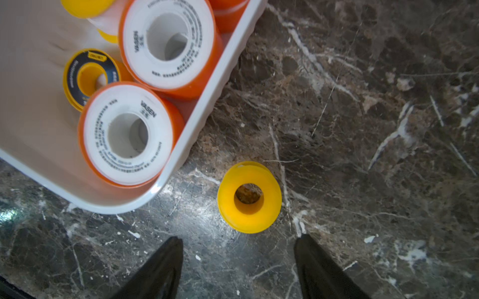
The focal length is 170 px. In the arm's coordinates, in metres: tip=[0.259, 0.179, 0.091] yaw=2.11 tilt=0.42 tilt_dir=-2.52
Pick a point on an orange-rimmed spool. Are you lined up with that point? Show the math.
Orange-rimmed spool: at (130, 125)
Where the gripper would land: (242, 199)
Gap right in the picture ≈ -0.086 m
Gap up in the picture ≈ 0.065 m
Picture right, in the arm's axes = (cos(yaw), sin(yaw)) = (cos(2.11), sin(2.11)) = (-0.513, 0.858)
Picture up, in the arm's axes = (-sin(yaw), cos(yaw)) = (-0.858, -0.513)
Move = gap right × picture right + gap up × picture up = -0.086 × (-0.513, 0.858) + 0.065 × (-0.858, -0.513) = (-0.012, -0.107) m
New position = tip + move = (0.259, 0.179) + (-0.012, -0.107) = (0.247, 0.072) m
Distance to move = √((-0.012)² + (-0.107)²) = 0.108 m
Lined up (within 0.02 m)? 0.108 ≥ 0.02, so no
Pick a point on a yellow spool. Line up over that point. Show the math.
Yellow spool: at (250, 218)
Where the gripper would land: (242, 199)
Gap right in the picture ≈ 0.008 m
Gap up in the picture ≈ -0.010 m
Picture right, in the arm's axes = (cos(yaw), sin(yaw)) = (cos(2.11), sin(2.11)) = (-0.513, 0.858)
Picture up, in the arm's axes = (-sin(yaw), cos(yaw)) = (-0.858, -0.513)
Move = gap right × picture right + gap up × picture up = 0.008 × (-0.513, 0.858) + (-0.010) × (-0.858, -0.513) = (0.004, 0.012) m
New position = tip + move = (0.259, 0.179) + (0.004, 0.012) = (0.263, 0.191) m
Distance to move = √(0.004² + 0.012²) = 0.013 m
Lined up already (within 0.02 m)? 0.013 < 0.02, so yes
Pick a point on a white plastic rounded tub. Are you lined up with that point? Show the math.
White plastic rounded tub: at (42, 35)
Where the gripper would land: (242, 199)
Gap right in the picture ≈ -0.168 m
Gap up in the picture ≈ 0.136 m
Picture right, in the arm's axes = (cos(yaw), sin(yaw)) = (cos(2.11), sin(2.11)) = (-0.513, 0.858)
Picture up, in the arm's axes = (-sin(yaw), cos(yaw)) = (-0.858, -0.513)
Move = gap right × picture right + gap up × picture up = -0.168 × (-0.513, 0.858) + 0.136 × (-0.858, -0.513) = (-0.031, -0.214) m
New position = tip + move = (0.259, 0.179) + (-0.031, -0.214) = (0.228, -0.035) m
Distance to move = √((-0.031)² + (-0.214)²) = 0.216 m
Lined up (within 0.02 m)? 0.216 ≥ 0.02, so no
